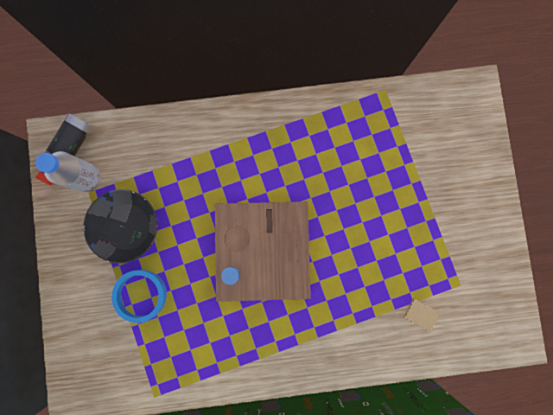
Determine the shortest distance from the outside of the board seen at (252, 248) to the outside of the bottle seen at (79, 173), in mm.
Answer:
223
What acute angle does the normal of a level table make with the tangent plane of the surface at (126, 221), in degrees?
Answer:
90
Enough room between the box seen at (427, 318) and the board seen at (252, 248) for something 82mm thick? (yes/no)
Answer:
yes
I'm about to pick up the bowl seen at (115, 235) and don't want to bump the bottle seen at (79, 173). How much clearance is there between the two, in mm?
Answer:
29
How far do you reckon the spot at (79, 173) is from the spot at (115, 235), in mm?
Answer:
137
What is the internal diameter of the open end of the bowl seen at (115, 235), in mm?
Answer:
127
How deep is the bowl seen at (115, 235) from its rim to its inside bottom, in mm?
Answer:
34
